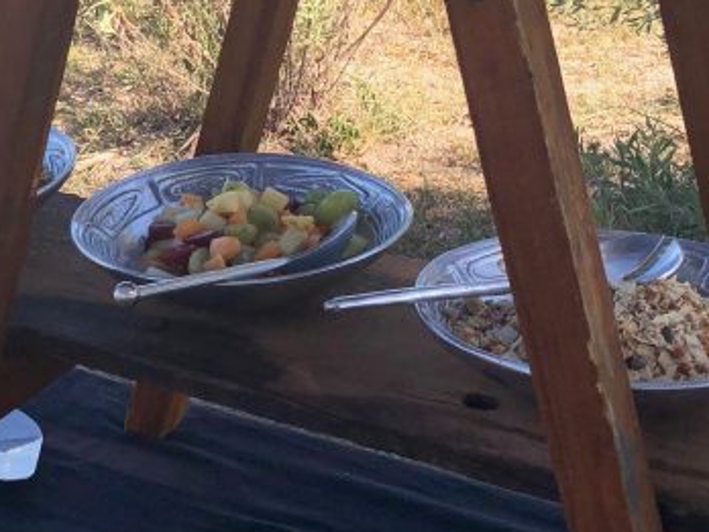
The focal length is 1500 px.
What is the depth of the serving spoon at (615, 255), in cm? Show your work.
Edges: (328, 300), (684, 259)
True size across the line of sight ≈ 29.1 cm
Size in the image = √((684 - 328)² + (300 - 259)²) = 358 px
Distance = focal length × true size / size in the image = 1500 × 29.1 / 358 = 121.9 cm
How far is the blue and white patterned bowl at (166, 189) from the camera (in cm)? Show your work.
Edges: (72, 245), (410, 204)
True size across the line of sight ≈ 32.8 cm
Size in the image = √((410 - 72)² + (245 - 204)²) = 340 px
Distance = focal length × true size / size in the image = 1500 × 32.8 / 340 = 144.7 cm
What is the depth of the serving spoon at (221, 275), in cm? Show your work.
Edges: (116, 302), (358, 227)
True size across the line of sight ≈ 21.1 cm
Size in the image = √((358 - 116)² + (302 - 227)²) = 253 px
Distance = focal length × true size / size in the image = 1500 × 21.1 / 253 = 125.1 cm
